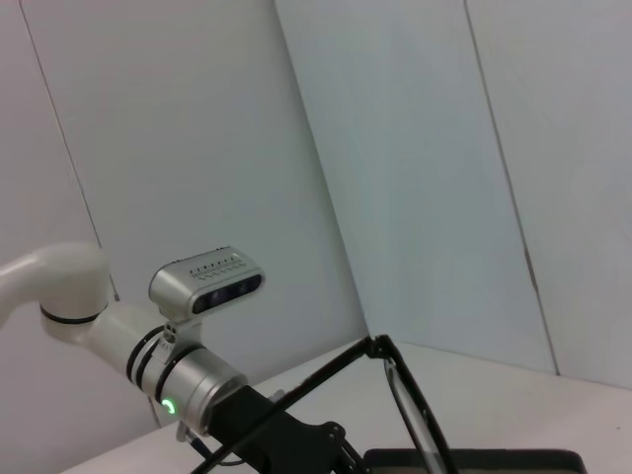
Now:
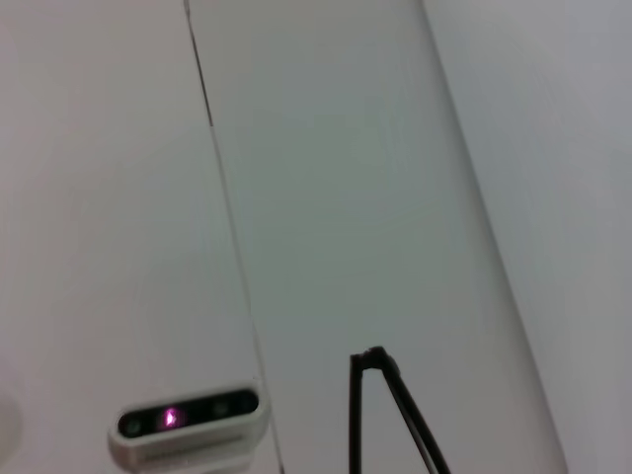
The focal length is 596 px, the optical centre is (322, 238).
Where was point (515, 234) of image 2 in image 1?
[316, 79]
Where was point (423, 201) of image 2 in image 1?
[235, 45]
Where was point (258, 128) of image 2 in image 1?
out of view
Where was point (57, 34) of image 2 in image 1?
out of view
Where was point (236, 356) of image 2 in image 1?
[64, 195]
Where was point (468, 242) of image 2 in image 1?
[276, 85]
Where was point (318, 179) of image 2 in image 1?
[131, 18]
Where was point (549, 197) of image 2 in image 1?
[343, 47]
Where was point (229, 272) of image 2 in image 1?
[46, 113]
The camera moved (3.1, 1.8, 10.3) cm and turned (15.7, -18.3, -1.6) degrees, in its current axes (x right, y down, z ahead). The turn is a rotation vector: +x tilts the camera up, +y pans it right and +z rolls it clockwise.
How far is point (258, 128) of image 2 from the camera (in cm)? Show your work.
In image 1: out of view, so can't triangulate
Depth by eye ~ 82.1 cm
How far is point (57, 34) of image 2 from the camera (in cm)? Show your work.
In image 1: out of view, so can't triangulate
Depth by eye ~ 79.9 cm
